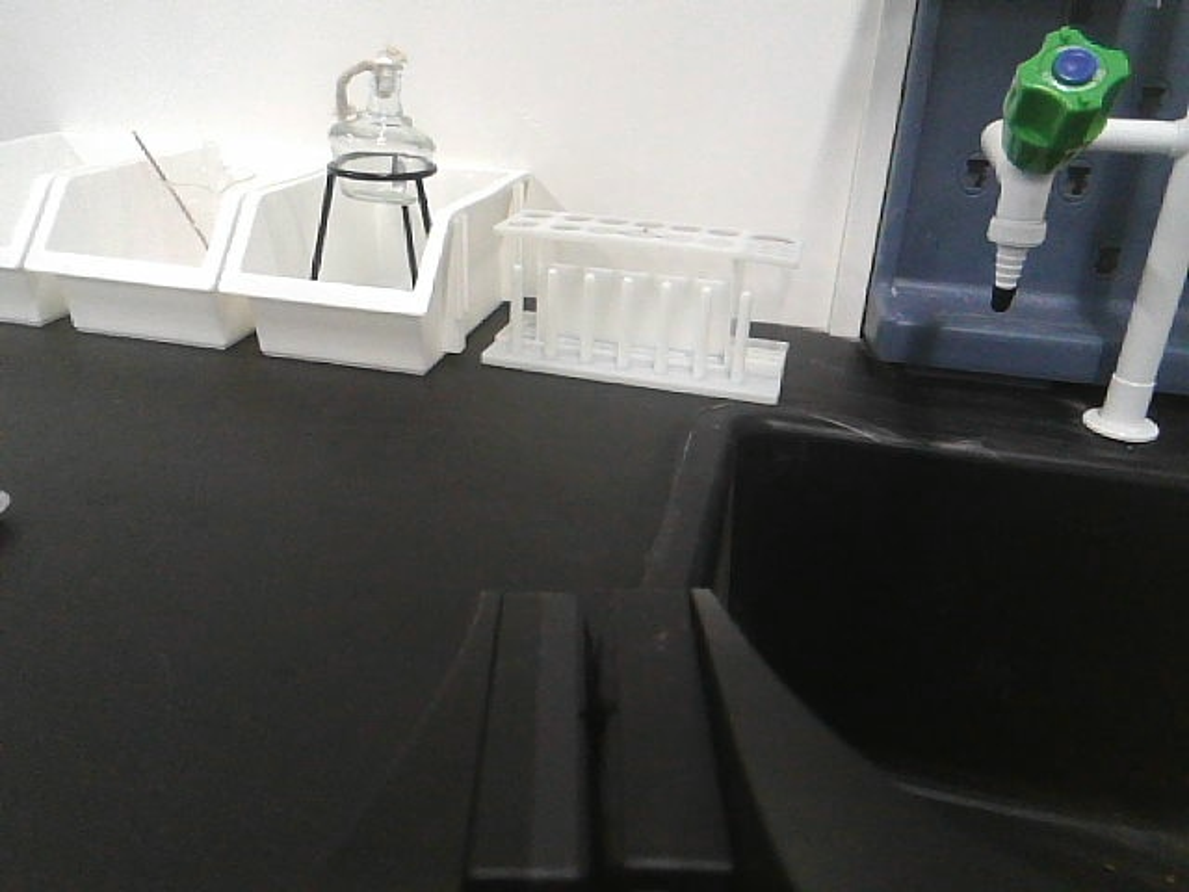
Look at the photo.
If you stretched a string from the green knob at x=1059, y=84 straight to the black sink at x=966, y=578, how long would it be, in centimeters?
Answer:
Approximately 35.4 cm.
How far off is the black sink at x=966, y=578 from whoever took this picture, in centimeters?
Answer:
Approximately 65.9 cm.
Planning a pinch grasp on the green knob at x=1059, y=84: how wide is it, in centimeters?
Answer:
Approximately 4.9 cm.
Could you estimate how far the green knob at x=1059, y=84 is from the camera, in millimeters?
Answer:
Approximately 439 mm.
